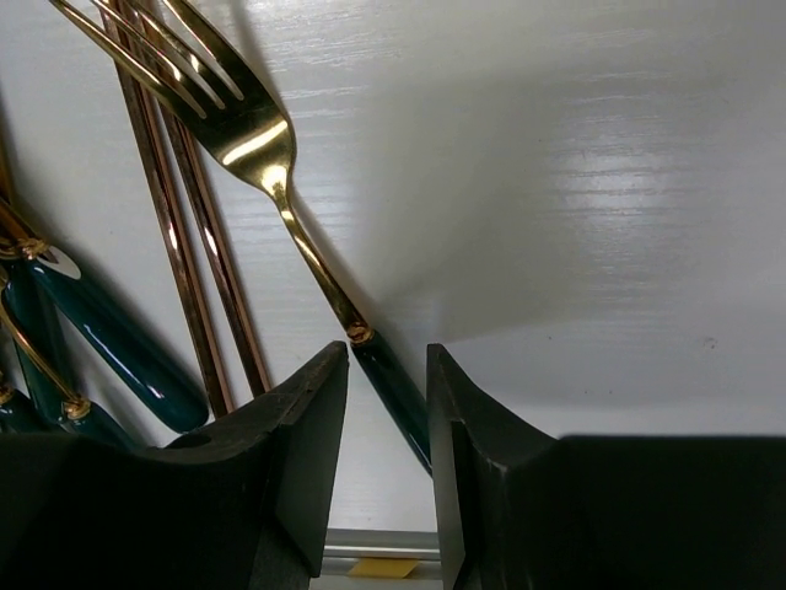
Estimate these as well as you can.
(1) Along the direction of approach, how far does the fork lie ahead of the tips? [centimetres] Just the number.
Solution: 2.5
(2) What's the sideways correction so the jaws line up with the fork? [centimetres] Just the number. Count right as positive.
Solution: -3.7
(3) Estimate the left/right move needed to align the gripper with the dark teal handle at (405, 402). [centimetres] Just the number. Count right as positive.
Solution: 0.7
